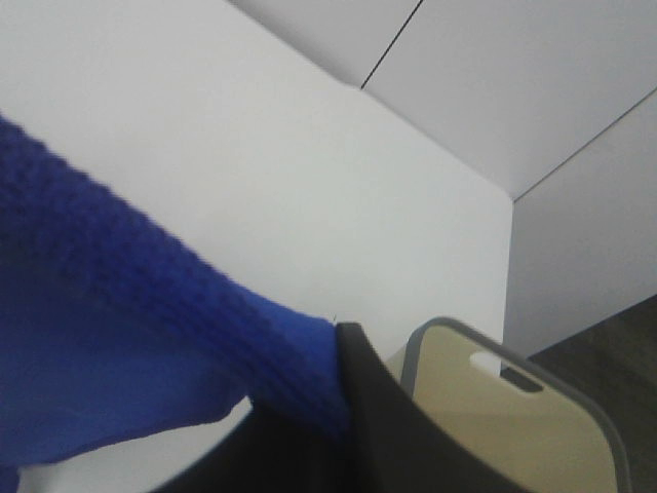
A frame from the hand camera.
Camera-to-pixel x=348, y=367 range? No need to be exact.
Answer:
About 9 cm
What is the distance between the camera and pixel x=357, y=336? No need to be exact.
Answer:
About 11 cm
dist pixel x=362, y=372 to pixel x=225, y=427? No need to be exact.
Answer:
About 45 cm
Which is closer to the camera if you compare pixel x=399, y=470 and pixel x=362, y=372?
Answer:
Pixel x=399, y=470
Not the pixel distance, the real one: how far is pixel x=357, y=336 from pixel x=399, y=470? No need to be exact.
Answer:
About 5 cm
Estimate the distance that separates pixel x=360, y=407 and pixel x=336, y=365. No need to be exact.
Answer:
About 2 cm
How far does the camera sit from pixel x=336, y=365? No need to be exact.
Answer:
About 10 cm
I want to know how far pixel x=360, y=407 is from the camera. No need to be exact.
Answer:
About 8 cm
